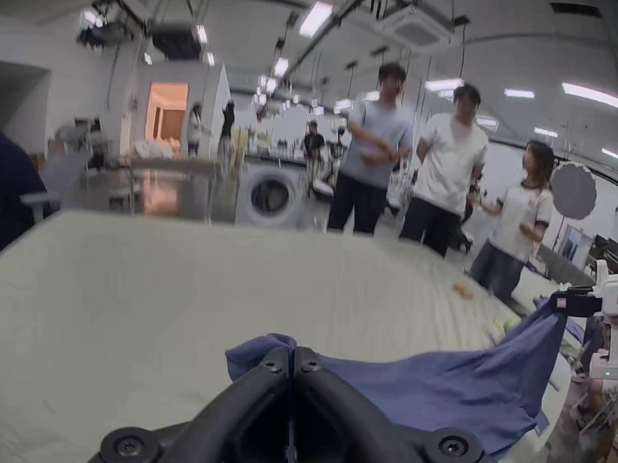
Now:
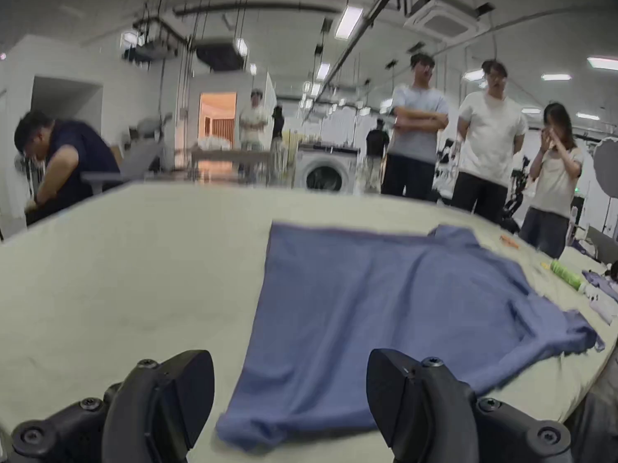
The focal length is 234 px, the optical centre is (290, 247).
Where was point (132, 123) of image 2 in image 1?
[78, 113]
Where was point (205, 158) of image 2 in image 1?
[145, 166]
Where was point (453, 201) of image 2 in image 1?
[404, 228]
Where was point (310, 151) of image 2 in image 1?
[257, 162]
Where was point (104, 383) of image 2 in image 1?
out of view
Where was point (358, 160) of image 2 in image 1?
[307, 172]
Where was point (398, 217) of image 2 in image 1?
[344, 270]
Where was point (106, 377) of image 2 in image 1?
out of view
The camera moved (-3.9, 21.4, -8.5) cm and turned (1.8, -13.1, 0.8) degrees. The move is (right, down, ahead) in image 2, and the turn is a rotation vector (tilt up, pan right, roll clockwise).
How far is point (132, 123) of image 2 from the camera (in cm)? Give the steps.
Match in image 1: (78, 113)
Lens distortion: too large to triangulate
Estimated depth ≈ 457.7 cm
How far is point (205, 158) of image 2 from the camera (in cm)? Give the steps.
Match in image 1: (145, 166)
Lens distortion: too large to triangulate
Estimated depth ≈ 204.0 cm
